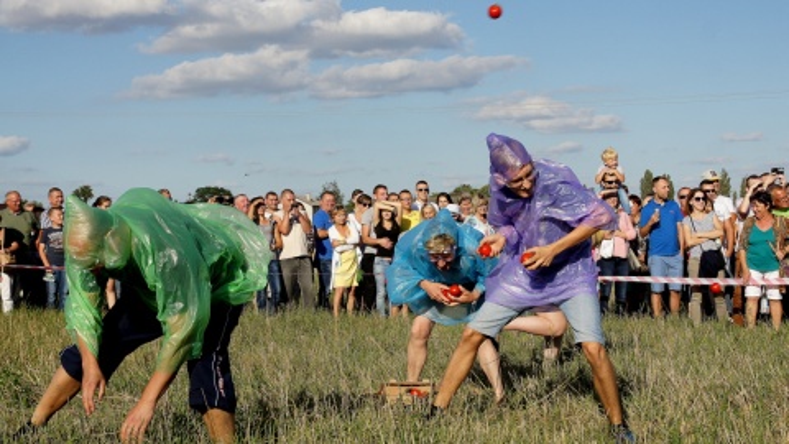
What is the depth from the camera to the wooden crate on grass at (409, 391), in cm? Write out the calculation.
Edge pixels: (379, 392), (433, 392)
Physical size across the line of sight ≈ 37.3 cm
Size in pixels = 433 - 379 = 54 px
Focal length ≈ 1210 px
Depth = focal length * physical size / size in pixels = 1210 * 37.3 / 54 = 835.8 cm
